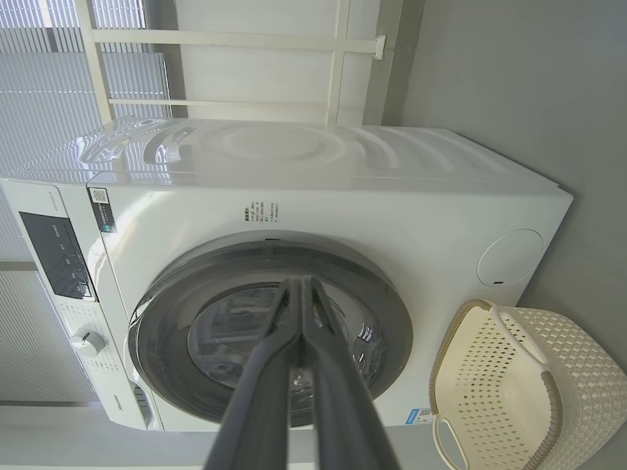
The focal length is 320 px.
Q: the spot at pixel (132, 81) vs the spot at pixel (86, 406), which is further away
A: The spot at pixel (86, 406)
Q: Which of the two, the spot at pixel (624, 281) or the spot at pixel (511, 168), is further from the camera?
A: The spot at pixel (511, 168)
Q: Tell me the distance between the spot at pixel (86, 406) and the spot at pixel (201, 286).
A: About 2110 mm
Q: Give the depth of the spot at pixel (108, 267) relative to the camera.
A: About 426 mm
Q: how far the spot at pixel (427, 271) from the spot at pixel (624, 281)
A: About 226 mm
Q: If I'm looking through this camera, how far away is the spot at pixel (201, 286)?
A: About 416 mm
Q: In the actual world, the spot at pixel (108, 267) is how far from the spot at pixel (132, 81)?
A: About 841 mm
